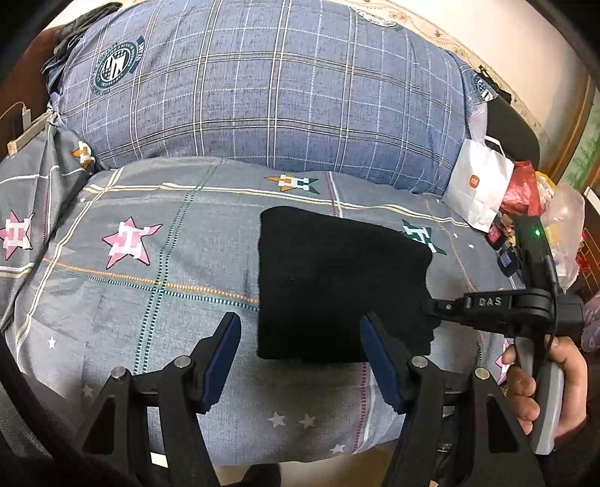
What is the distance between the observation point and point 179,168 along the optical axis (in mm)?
383

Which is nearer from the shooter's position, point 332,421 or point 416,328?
point 332,421

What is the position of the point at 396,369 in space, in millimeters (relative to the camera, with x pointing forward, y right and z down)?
(73, 37, 43)

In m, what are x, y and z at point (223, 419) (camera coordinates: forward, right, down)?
(0.162, -0.069, 0.149)

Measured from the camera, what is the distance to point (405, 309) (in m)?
0.216

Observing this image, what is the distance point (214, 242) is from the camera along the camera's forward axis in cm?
27.9

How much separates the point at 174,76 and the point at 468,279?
669 millimetres

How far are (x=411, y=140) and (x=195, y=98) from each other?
479 millimetres

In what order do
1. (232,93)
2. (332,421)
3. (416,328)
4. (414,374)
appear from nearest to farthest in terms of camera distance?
1. (414,374)
2. (332,421)
3. (416,328)
4. (232,93)

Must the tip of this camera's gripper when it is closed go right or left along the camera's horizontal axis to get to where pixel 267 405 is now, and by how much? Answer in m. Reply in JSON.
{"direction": "left", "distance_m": 0.029}

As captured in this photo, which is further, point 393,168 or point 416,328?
point 393,168

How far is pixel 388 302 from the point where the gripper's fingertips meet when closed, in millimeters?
125

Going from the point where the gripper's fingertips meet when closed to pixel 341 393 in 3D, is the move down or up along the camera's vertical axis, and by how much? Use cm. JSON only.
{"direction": "down", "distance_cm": 10.3}

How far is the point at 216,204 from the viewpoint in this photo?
1.068ft

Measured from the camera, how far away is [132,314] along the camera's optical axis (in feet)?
0.645

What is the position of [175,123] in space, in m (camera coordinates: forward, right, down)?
(0.360, -0.249, -0.265)

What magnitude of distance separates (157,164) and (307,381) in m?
0.468

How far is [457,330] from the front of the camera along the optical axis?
0.250 m

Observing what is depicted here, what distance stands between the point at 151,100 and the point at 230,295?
1.423 feet

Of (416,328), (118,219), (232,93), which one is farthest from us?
(232,93)

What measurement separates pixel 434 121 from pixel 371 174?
8.88 inches

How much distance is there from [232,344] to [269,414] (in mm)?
128

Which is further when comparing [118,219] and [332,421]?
[118,219]

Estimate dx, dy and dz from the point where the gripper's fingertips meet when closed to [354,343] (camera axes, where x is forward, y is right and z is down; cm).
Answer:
(7.0, 5.3, 4.9)

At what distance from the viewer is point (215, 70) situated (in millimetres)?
319

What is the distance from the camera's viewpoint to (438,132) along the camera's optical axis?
0.434m

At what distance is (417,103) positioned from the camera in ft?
1.300
